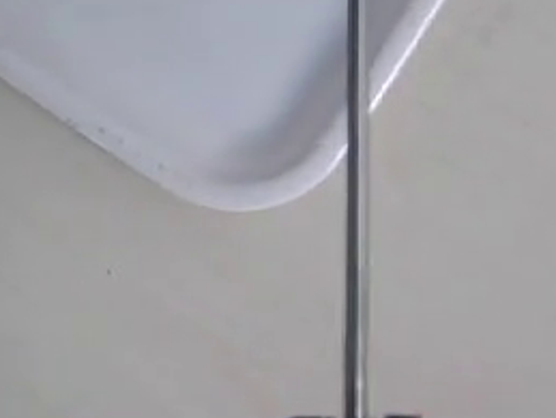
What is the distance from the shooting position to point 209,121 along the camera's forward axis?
266 millimetres

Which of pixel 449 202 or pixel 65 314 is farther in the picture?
pixel 65 314

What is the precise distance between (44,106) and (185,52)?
3.8cm

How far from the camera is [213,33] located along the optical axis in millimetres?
267

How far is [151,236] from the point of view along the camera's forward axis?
271 mm

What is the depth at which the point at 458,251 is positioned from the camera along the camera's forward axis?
9.88 inches

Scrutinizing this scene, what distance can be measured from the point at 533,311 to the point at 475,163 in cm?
3.8

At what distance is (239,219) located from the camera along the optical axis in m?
0.265

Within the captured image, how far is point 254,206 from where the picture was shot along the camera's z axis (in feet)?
0.837

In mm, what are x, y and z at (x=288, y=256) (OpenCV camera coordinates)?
(3, 12, 262)

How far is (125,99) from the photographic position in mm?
271

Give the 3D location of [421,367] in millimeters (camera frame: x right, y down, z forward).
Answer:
(35, 38, 253)

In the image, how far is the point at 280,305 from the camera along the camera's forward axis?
262 millimetres

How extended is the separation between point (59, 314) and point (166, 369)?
0.106 feet

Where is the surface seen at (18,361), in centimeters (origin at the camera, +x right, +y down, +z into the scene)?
(-6.7, 3.9, 28.0)

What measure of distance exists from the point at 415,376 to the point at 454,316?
0.057 feet

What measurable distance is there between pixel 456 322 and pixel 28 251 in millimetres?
112

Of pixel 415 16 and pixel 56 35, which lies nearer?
pixel 415 16

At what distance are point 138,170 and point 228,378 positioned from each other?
0.058 metres

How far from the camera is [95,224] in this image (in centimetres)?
27.5
